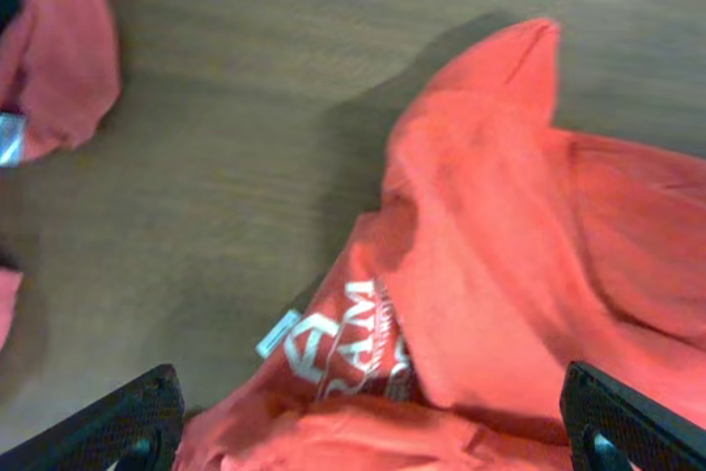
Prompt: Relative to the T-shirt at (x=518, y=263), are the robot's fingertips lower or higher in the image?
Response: Lower.

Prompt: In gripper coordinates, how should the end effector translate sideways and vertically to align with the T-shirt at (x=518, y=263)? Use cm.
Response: 9.2 cm to the right and 6.4 cm down.

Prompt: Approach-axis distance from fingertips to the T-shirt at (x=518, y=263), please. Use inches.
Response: 6.6 in.

